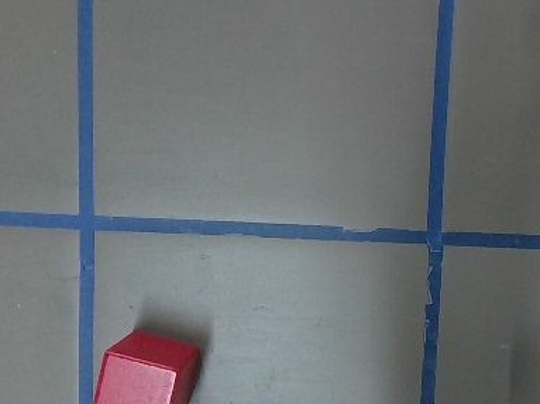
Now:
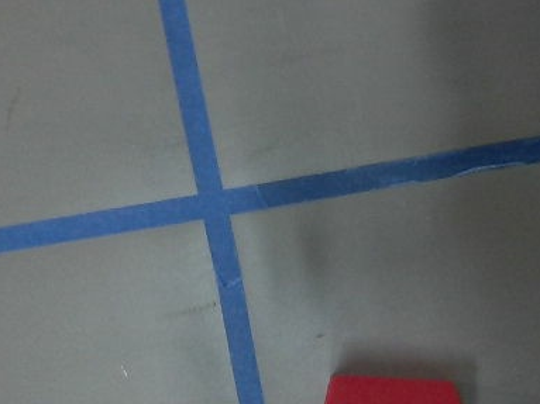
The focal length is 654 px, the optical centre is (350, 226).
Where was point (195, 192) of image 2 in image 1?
[77, 213]
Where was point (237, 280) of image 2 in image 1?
[91, 267]
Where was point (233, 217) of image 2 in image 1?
[96, 231]
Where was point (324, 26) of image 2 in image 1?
[166, 139]
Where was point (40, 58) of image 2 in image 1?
[6, 122]
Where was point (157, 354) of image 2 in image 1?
[38, 298]
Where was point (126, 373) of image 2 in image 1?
[18, 305]
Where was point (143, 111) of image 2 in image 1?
[57, 163]
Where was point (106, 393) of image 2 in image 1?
[5, 314]
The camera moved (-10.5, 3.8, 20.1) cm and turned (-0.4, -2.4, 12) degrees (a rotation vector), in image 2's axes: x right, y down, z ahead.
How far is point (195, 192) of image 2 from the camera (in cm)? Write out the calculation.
Same point in image 1: (77, 213)
Lens distortion: small
With the camera's turn undone = (77, 213) rotated by (0.4, 2.4, -12) degrees = (111, 262)
Parallax in x = 111 - 195 = -84 px
Pixels from centre = 111 - 350 = -239 px
Depth = (focal length * move right - pixels from centre * move ahead) / parallax = (654 * (-10.5) - (-239) * 20.1) / (-84) = (-6867 - (-4803.9)) / (-84) = -2063.1 / (-84) = 24.6 cm
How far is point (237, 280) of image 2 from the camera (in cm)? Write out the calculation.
Same point in image 1: (91, 267)
Lens distortion: small
With the camera's turn undone = (91, 267) rotated by (0.4, 2.4, -12) degrees = (136, 311)
Parallax in x = 136 - 237 = -101 px
Pixels from centre = 136 - 350 = -214 px
Depth = (focal length * move right - pixels from centre * move ahead) / parallax = (654 * (-10.5) - (-214) * 20.1) / (-101) = (-6867 - (-4301.4)) / (-101) = -2565.6 / (-101) = 25.4 cm
